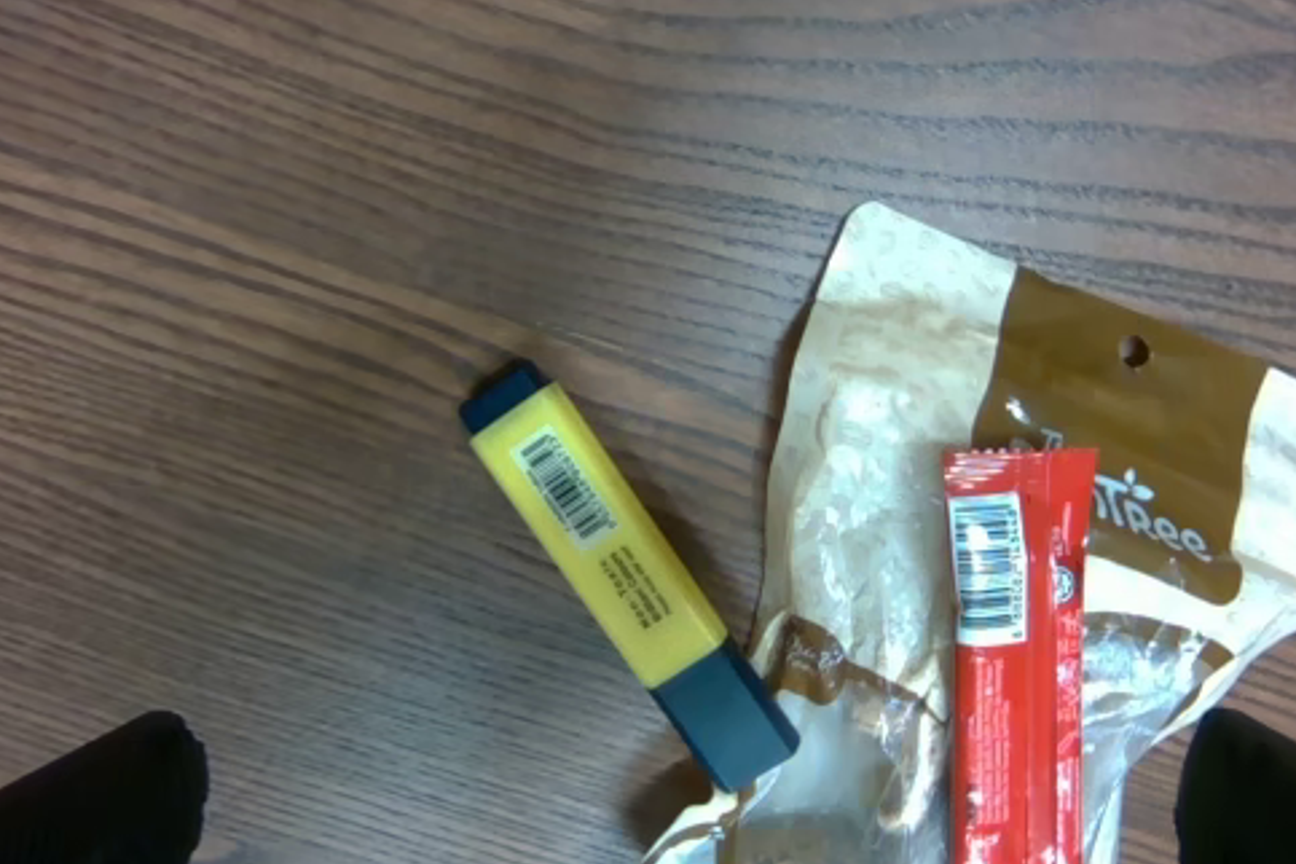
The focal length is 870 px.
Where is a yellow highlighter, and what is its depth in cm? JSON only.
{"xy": [537, 449], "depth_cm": 20.4}
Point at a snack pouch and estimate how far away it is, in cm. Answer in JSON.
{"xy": [961, 355], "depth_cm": 20.2}
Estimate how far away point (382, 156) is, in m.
0.205
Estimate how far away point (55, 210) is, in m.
0.206
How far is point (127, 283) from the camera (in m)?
0.210
